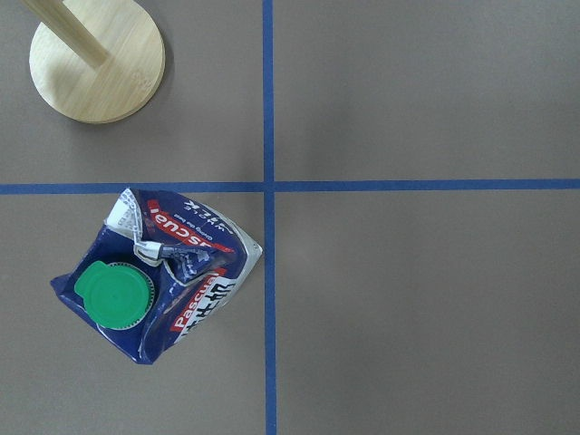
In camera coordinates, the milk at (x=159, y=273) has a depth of nine inches.
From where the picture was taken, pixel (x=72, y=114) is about sixteen inches away.
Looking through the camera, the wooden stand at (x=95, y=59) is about fifteen inches away.
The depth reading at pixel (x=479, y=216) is sixteen inches.
